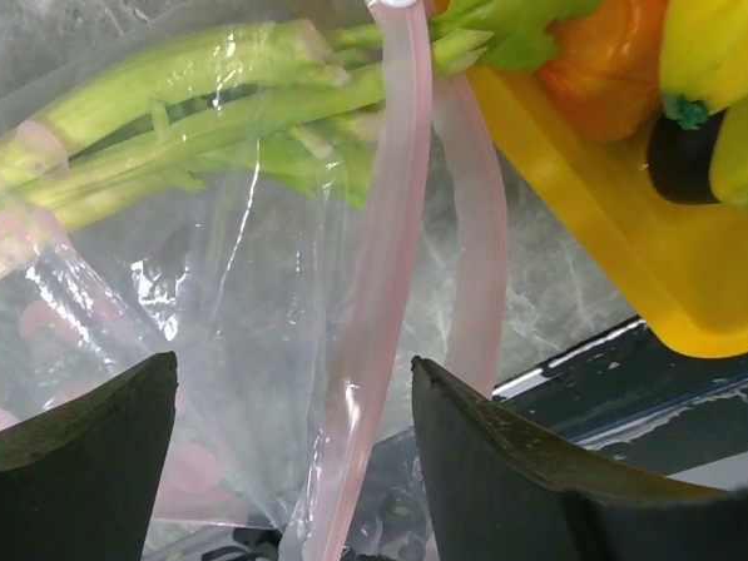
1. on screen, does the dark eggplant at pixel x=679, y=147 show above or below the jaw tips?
Above
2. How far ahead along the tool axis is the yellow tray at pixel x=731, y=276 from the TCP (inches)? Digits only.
2
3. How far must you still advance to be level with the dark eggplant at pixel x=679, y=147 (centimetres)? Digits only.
6
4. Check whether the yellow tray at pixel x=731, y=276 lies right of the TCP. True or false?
True
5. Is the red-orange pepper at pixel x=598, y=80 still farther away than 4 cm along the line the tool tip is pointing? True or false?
True
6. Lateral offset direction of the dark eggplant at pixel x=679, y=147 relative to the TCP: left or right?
right
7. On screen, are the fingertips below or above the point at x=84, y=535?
Above
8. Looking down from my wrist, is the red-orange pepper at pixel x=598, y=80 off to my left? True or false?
False
